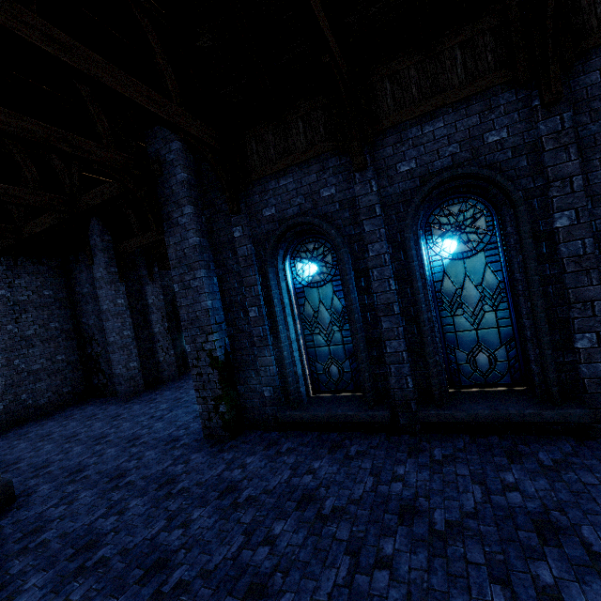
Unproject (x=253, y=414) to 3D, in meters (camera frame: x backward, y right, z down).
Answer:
(-7.53, -1.19, 2.86)

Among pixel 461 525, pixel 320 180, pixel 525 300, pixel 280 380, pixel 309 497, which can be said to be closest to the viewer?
pixel 461 525

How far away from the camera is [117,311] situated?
44.9 ft

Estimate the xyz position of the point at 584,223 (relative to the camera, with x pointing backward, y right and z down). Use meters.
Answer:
(-4.62, 4.36, -1.19)

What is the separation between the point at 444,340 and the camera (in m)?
5.97

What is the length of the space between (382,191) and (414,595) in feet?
19.0

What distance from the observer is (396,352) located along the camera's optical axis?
19.4 ft

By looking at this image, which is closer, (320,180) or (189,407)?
(320,180)

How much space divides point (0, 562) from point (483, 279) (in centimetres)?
912

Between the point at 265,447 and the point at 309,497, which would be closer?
the point at 309,497

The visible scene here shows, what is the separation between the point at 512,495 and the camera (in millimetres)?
3977

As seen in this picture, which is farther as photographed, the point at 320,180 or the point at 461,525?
the point at 320,180

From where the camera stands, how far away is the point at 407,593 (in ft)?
9.84

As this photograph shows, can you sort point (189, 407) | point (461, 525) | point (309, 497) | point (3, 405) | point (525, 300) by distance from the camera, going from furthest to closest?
point (3, 405) > point (189, 407) > point (525, 300) > point (309, 497) > point (461, 525)

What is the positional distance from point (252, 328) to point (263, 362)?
87 cm

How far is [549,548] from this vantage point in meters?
3.17

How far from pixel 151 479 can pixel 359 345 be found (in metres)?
5.02

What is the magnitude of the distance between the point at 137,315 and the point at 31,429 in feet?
19.0

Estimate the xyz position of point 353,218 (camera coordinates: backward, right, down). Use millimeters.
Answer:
(-6090, 1075, -1665)

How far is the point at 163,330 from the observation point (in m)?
15.8

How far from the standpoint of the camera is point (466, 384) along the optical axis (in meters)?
5.89

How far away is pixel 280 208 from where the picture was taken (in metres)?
6.72

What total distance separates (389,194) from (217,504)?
20.5ft
